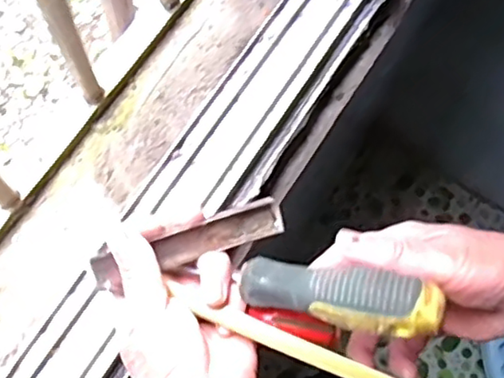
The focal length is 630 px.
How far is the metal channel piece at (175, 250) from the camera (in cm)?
36.6
